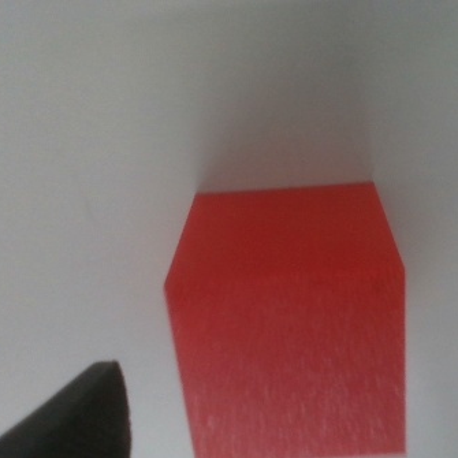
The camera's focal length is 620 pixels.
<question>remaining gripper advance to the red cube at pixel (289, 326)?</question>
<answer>0.009 m.</answer>
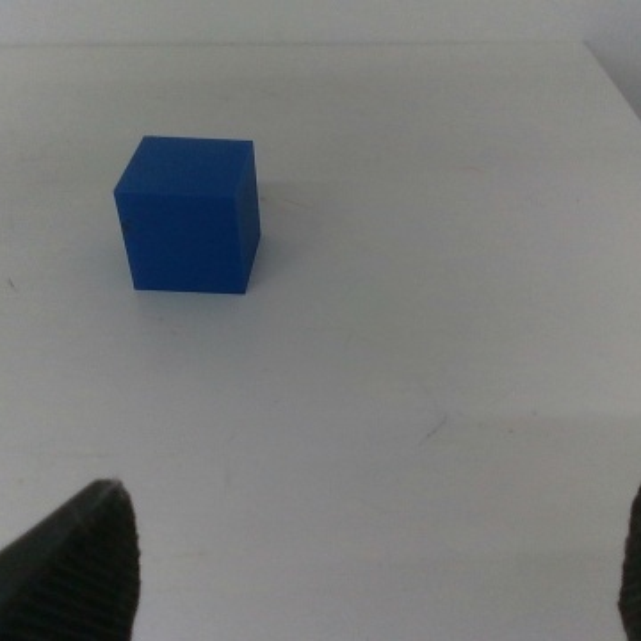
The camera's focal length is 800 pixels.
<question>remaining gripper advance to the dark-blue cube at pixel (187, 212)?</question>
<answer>0.233 m.</answer>
